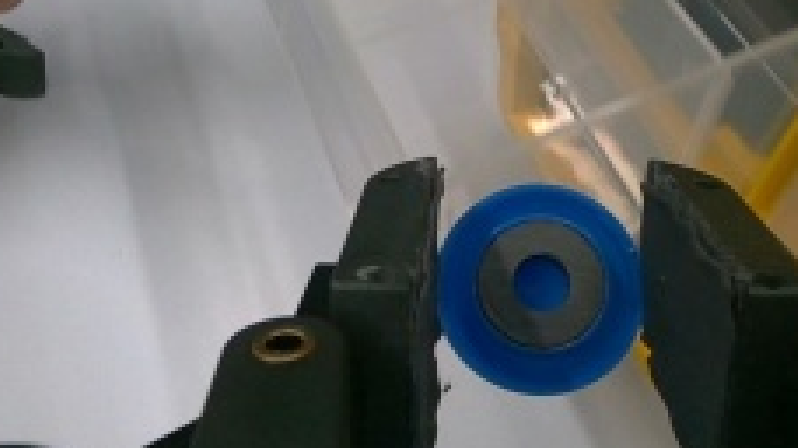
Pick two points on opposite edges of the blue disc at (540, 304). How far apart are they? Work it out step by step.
Actual size ≈ 2.3 cm
Edges: (540, 187), (540, 393)
Size in the image = 393 − 187 = 206 px
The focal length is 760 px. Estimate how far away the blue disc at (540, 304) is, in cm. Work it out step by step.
Depth = focal length × actual size ÷ size in the image = 760 × 2.3 ÷ 206 = 8.5 cm
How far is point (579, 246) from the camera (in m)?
0.087
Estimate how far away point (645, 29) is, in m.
0.181
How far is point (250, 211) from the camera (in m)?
0.357
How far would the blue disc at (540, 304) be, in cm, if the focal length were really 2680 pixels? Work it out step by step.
Depth = focal length × actual size ÷ size in the image = 2680 × 2.3 ÷ 206 = 29.9 cm
